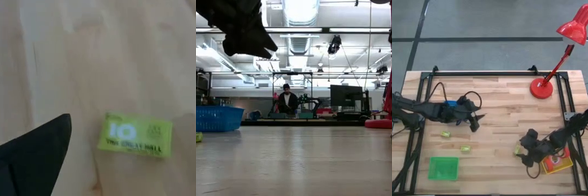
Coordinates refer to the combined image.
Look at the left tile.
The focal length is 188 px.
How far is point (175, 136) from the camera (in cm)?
14.9
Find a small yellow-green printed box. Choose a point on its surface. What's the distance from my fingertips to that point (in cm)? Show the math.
Where the fingertips would meet: pixel (144, 124), depth ≈ 10.9 cm
Small yellow-green printed box: pixel (136, 135), depth ≈ 13.8 cm
Ahead = object depth - fingertip depth = 13.8 - 10.9 = 2.9 cm
Right of the fingertips ≈ -0.3 cm
Down from the fingertips ≈ 1.3 cm
Total distance = sqrt(ahead^2 + right^2 + down^2) = sqrt(2.9^2 + (-0.3)^2 + 1.3^2) = 3.2 cm
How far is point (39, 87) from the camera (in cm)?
18.0
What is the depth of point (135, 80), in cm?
17.0
